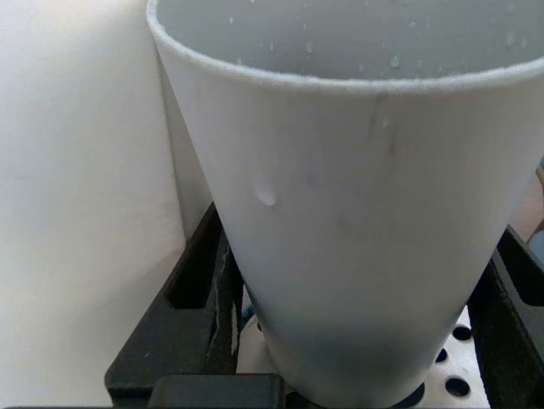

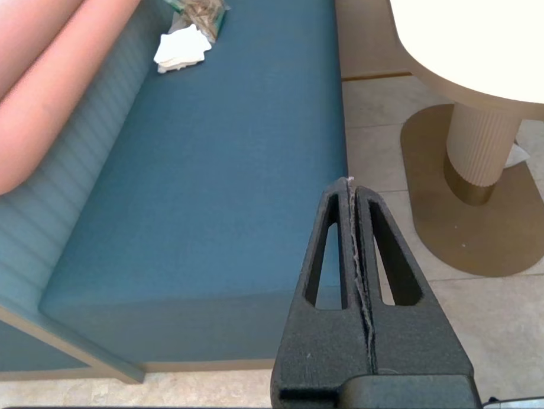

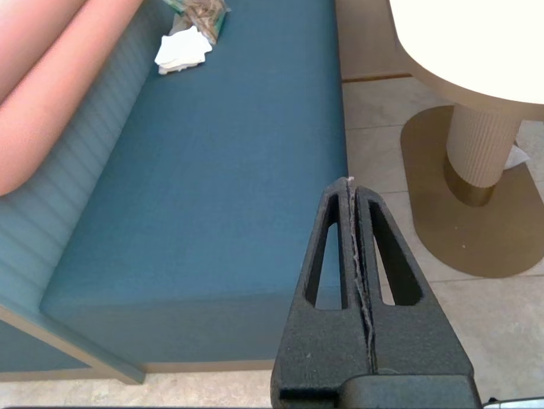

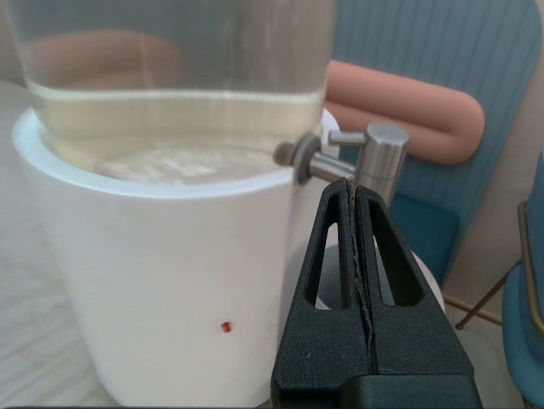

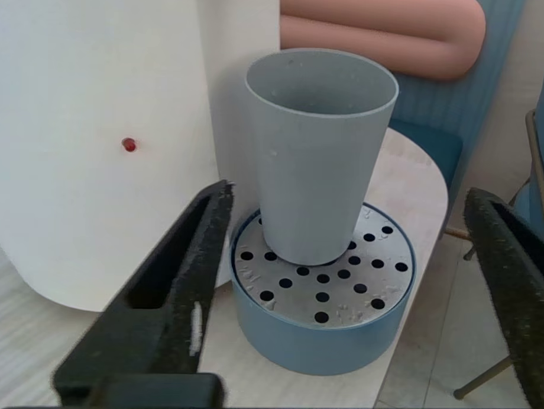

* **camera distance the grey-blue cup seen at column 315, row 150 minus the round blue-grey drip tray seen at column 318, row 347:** -0.037 metres.
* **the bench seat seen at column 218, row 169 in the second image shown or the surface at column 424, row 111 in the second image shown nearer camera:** The bench seat seen at column 218, row 169 in the second image shown.
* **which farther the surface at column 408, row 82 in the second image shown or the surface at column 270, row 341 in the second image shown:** The surface at column 408, row 82 in the second image shown.
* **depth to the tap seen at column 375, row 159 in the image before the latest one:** 0.218 metres.
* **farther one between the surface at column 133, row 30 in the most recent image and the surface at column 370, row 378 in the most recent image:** The surface at column 370, row 378 in the most recent image.
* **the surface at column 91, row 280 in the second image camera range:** 0.632 metres.
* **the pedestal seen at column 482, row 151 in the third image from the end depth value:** 0.990 metres.
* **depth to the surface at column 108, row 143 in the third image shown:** 0.849 metres.
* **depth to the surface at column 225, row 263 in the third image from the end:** 0.603 metres.
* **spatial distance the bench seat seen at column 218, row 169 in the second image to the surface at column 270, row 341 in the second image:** 0.343 metres.
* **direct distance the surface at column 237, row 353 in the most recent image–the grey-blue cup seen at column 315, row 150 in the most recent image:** 0.150 metres.
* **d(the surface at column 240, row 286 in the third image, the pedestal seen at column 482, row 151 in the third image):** 0.788 metres.
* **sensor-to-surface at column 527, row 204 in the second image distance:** 1.099 metres.
